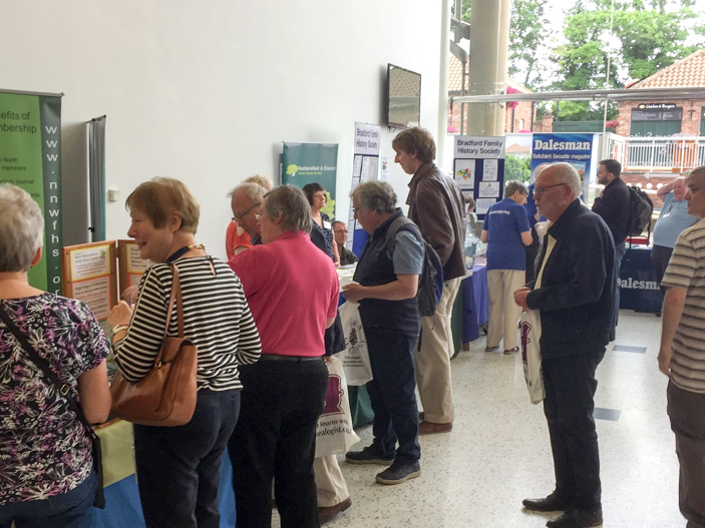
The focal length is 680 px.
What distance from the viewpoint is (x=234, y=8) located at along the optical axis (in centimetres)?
517

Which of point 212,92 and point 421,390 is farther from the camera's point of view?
point 212,92

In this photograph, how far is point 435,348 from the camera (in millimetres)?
3783

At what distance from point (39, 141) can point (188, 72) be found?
1.65 metres

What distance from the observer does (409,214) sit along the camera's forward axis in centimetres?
380

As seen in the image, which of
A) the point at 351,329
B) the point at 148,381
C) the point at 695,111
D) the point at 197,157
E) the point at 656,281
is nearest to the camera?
the point at 148,381

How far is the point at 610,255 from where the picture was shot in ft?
8.54

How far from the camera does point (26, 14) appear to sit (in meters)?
3.44

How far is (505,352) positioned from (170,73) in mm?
3449

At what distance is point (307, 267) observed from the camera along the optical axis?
2.23 meters

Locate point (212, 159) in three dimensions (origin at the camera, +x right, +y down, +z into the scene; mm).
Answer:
(-1035, -769, 5051)

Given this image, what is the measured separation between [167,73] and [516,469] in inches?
128

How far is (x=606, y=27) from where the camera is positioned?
23983 millimetres

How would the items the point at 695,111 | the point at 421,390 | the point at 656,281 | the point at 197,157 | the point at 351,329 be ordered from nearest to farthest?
the point at 351,329
the point at 421,390
the point at 197,157
the point at 656,281
the point at 695,111

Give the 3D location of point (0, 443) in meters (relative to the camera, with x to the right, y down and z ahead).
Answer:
(-0.72, 0.37, 1.40)

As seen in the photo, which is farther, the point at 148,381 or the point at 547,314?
the point at 547,314

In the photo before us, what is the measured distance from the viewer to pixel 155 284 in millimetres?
1694

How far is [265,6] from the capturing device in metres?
5.52

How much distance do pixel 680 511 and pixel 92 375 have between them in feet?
7.63

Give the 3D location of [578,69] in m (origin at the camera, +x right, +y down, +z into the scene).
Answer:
(7.95, -6.85, 24.06)

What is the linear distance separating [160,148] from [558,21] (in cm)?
2320

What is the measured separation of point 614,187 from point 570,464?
3.65 meters

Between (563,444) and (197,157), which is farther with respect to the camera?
(197,157)
